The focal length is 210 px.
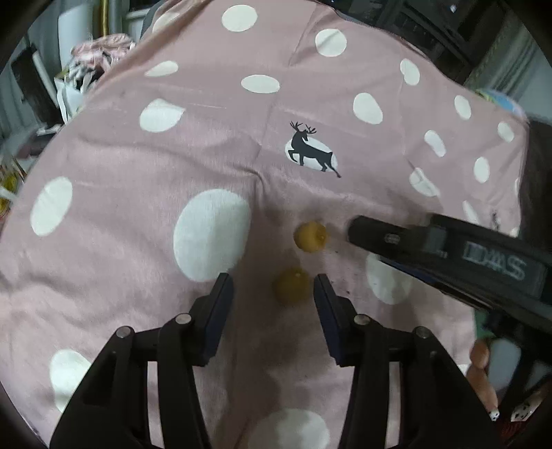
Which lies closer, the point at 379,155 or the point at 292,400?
the point at 292,400

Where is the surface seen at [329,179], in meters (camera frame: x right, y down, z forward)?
(0.050, -0.044, 0.192)

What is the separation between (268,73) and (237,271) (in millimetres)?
360

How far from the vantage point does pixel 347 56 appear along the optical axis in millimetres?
302

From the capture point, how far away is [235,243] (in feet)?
0.46

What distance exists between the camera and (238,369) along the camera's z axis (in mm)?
118

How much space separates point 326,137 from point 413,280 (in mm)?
214

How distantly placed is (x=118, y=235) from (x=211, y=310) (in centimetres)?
12.2

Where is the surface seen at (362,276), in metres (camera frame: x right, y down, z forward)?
(0.081, 0.048, 0.185)

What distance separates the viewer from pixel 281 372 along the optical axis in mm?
127

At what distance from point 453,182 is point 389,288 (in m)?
0.35

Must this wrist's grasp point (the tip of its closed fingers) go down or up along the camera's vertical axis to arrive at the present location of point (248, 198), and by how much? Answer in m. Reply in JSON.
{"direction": "up", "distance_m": 0.056}

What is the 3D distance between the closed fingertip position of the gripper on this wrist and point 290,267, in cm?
4.1

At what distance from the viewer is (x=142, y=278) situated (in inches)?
5.21

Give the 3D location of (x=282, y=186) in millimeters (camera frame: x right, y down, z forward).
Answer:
(5, -33, 173)

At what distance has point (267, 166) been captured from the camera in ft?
0.55

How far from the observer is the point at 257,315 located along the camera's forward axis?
143 mm

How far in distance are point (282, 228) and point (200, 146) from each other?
0.394 feet

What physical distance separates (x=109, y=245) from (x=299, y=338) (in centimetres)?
16.9

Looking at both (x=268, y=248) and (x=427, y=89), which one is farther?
(x=427, y=89)

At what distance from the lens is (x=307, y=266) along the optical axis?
0.17 m

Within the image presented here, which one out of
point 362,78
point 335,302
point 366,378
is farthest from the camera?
point 362,78

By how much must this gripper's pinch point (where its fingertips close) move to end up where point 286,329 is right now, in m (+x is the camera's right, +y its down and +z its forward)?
(0.007, 0.042, 0.014)

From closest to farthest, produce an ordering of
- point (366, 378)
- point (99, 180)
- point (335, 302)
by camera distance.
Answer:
point (366, 378) → point (335, 302) → point (99, 180)

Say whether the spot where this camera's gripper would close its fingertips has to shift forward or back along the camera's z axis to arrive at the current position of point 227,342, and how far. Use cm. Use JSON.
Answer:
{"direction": "back", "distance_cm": 2.2}

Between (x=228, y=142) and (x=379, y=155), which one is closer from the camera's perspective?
(x=228, y=142)

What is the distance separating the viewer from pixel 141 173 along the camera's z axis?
6.47 inches
